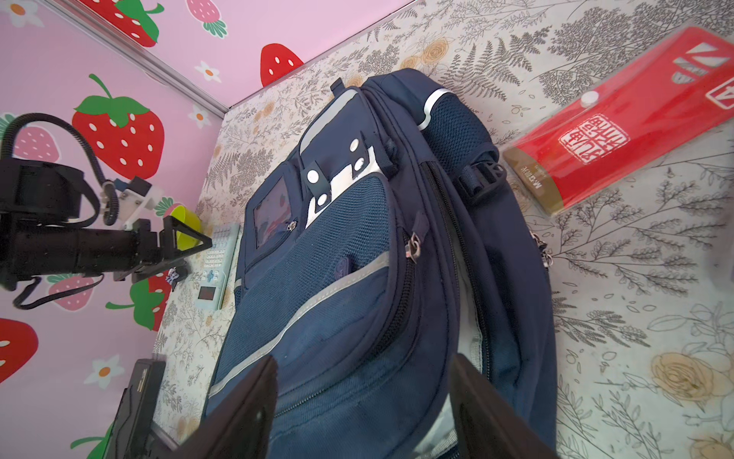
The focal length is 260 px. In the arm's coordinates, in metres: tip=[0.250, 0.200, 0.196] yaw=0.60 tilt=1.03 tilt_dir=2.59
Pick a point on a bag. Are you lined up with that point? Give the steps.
Bag: pixel (391, 270)
Going straight down, the gripper lands at: (422, 363)
Offset right in the image ≈ -0.009 m
Offset up in the image ≈ 0.047 m
Image right, in the arm's axes = (cos(yaw), sin(yaw)) = (cos(0.60), sin(0.60)) = (0.825, 0.565)
Image up, in the arm's axes = (-sin(yaw), cos(yaw)) = (-0.565, 0.825)
Move = offset right × image right + offset up × image up = -0.009 × (0.825, 0.565) + 0.047 × (-0.565, 0.825) = (-0.034, 0.034) m
Target = tip + move = (0.250, 0.200) + (-0.034, 0.034) = (0.216, 0.234) m
Length of the move = √((-0.034)² + 0.034²) = 0.048 m
Lined up (within 0.02 m)? 0.048 ≥ 0.02, so no
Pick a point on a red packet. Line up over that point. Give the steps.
Red packet: pixel (640, 129)
Going straight down, the gripper lands at: (422, 363)
Offset right in the image ≈ 0.161 m
Offset up in the image ≈ 0.159 m
Image right, in the arm's axes = (cos(yaw), sin(yaw)) = (cos(0.60), sin(0.60)) = (0.825, 0.565)
Image up, in the arm's axes = (-sin(yaw), cos(yaw)) = (-0.565, 0.825)
Move = offset right × image right + offset up × image up = 0.161 × (0.825, 0.565) + 0.159 × (-0.565, 0.825) = (0.043, 0.222) m
Target = tip + move = (0.250, 0.200) + (0.043, 0.222) = (0.293, 0.422) m
Length of the move = √(0.043² + 0.222²) = 0.226 m
Lined up already (within 0.02 m)? 0.226 ≥ 0.02, so no
